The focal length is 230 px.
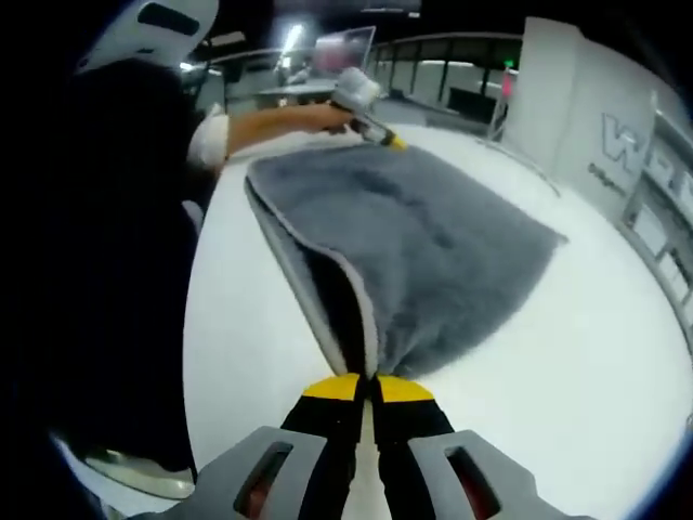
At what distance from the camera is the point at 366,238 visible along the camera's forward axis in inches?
8.03

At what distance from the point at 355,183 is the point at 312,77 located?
0.831 meters

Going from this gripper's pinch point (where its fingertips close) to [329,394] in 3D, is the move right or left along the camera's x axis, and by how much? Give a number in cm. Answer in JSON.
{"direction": "left", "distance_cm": 2.4}

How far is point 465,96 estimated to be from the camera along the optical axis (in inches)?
96.33

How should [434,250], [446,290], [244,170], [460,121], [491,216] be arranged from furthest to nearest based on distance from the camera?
[460,121] > [244,170] > [491,216] > [434,250] > [446,290]

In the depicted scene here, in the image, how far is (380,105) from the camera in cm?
231.0

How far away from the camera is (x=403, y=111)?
2.068 meters

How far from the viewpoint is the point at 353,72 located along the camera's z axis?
0.930 feet

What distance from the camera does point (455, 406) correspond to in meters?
0.114

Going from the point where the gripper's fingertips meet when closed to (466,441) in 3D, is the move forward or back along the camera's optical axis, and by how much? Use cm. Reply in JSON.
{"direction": "back", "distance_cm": 7.7}

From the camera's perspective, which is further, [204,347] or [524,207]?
[524,207]

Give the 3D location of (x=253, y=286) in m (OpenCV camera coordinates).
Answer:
(-0.084, 0.014, 0.167)

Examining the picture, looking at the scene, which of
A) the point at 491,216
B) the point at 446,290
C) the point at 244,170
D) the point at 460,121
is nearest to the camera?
the point at 446,290

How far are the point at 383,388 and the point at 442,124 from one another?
8.417 ft

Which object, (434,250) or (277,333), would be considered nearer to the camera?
(277,333)

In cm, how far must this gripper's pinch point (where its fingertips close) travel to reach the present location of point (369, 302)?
4.1

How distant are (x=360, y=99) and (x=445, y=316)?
1.220ft

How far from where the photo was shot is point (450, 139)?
67.7cm

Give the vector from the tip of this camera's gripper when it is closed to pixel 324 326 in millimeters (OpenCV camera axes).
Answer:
(-35, -19, 15)

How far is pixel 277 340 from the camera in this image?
138 millimetres

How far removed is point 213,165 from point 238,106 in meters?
3.830

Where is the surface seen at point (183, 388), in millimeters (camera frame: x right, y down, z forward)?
(-116, 78, 101)

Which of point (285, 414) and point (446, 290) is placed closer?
point (285, 414)

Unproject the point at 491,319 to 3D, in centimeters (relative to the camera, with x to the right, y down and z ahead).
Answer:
(10.2, 3.9, 15.7)

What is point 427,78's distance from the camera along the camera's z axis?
3194mm

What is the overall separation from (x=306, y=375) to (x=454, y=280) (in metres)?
0.133

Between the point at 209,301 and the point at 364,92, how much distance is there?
389 millimetres
